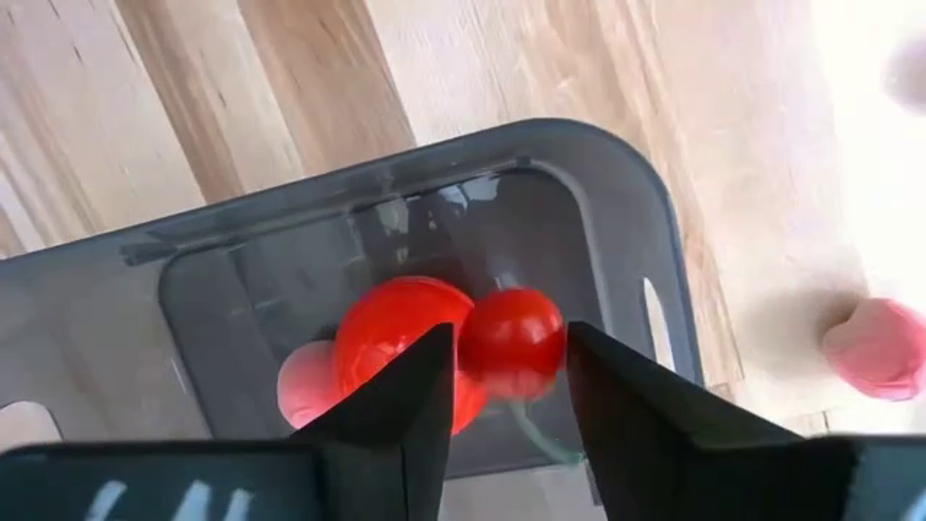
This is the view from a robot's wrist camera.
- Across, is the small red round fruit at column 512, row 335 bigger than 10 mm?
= Yes
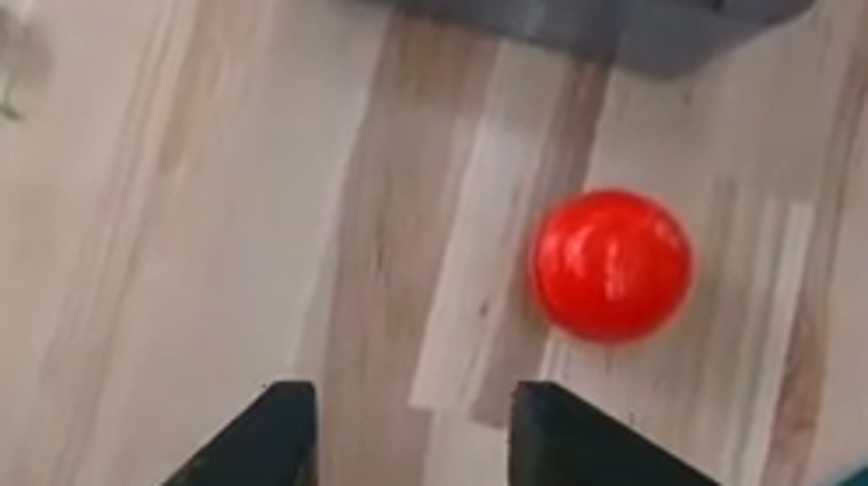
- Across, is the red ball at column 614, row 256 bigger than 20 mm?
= Yes
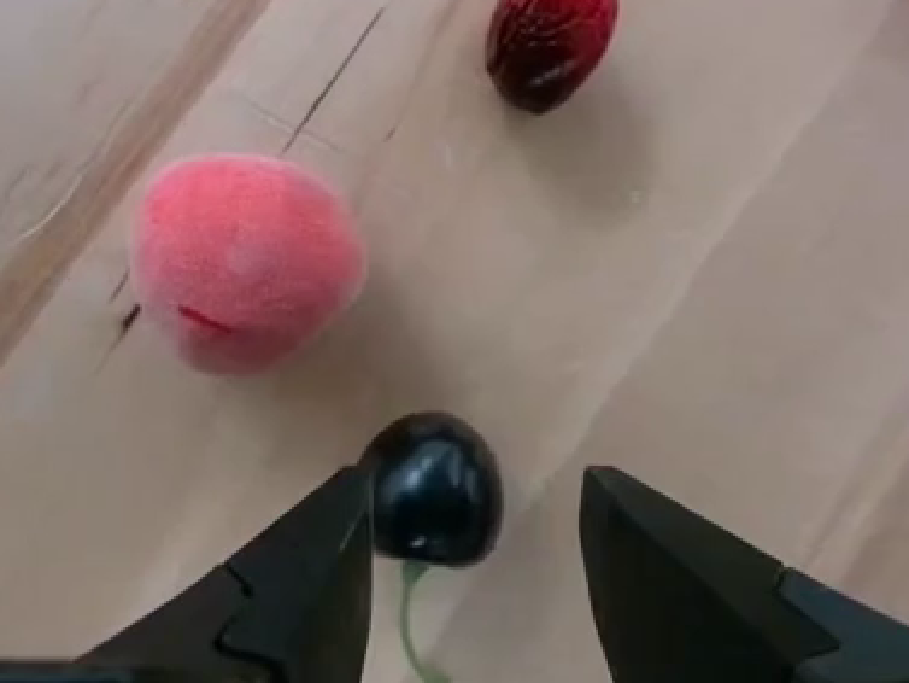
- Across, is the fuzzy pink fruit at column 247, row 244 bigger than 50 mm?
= No
